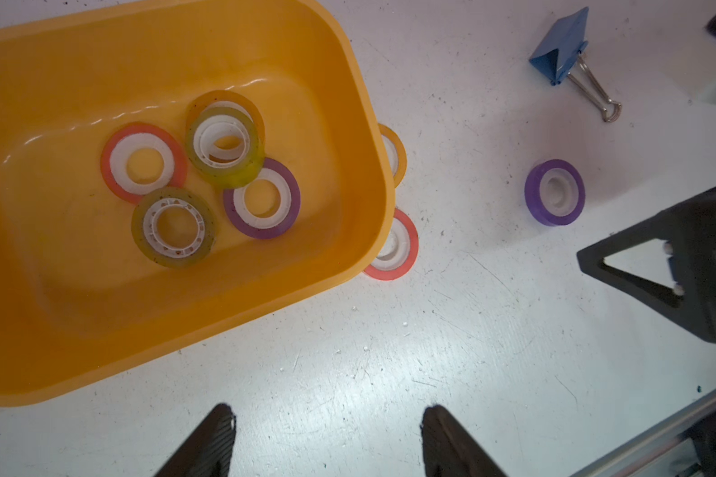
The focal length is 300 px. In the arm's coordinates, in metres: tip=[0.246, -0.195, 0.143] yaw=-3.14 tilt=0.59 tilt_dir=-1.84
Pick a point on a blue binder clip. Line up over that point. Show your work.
Blue binder clip: at (556, 56)
Where the gripper would land: (294, 342)
Offset right in the image ≈ 0.224 m
Offset up in the image ≈ 0.224 m
Image right, in the arm's axes = (cos(yaw), sin(yaw)) = (cos(-3.14), sin(-3.14)) = (-1.000, -0.002)
Image up, in the arm's axes = (-sin(yaw), cos(yaw)) = (0.002, -1.000)
Move = offset right * image right + offset up * image up = 0.224 * (-1.000, -0.002) + 0.224 * (0.002, -1.000) = (-0.224, -0.224) m
Goal = tip + move = (0.246, -0.195) + (-0.224, -0.224) = (0.022, -0.419) m
Length of the move = sqrt((-0.224)^2 + (-0.224)^2) = 0.317 m
Already lined up (within 0.02 m)? 0.317 >= 0.02, so no
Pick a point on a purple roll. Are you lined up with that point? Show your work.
Purple roll: at (552, 184)
Where the gripper would land: (294, 342)
Offset right in the image ≈ 0.222 m
Offset up in the image ≈ 0.120 m
Image right, in the arm's axes = (cos(yaw), sin(yaw)) = (cos(-3.14), sin(-3.14)) = (-1.000, -0.002)
Image up, in the arm's axes = (-sin(yaw), cos(yaw)) = (0.002, -1.000)
Move = offset right * image right + offset up * image up = 0.222 * (-1.000, -0.002) + 0.120 * (0.002, -1.000) = (-0.222, -0.120) m
Goal = tip + move = (0.246, -0.195) + (-0.222, -0.120) = (0.024, -0.315) m
Length of the move = sqrt((-0.222)^2 + (-0.120)^2) = 0.252 m
Lined up (within 0.02 m)? 0.252 >= 0.02, so no
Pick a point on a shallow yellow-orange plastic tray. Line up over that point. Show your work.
Shallow yellow-orange plastic tray: at (34, 303)
Where the gripper would land: (294, 342)
Offset right in the image ≈ -0.169 m
Offset up in the image ≈ 0.029 m
Image right, in the arm's axes = (cos(yaw), sin(yaw)) = (cos(-3.14), sin(-3.14)) = (-1.000, -0.002)
Image up, in the arm's axes = (-sin(yaw), cos(yaw)) = (0.002, -1.000)
Move = offset right * image right + offset up * image up = -0.169 * (-1.000, -0.002) + 0.029 * (0.002, -1.000) = (0.169, -0.029) m
Goal = tip + move = (0.246, -0.195) + (0.169, -0.029) = (0.415, -0.224) m
Length of the move = sqrt(0.169^2 + (-0.029)^2) = 0.171 m
Already lined up (within 0.02 m)? 0.171 >= 0.02, so no
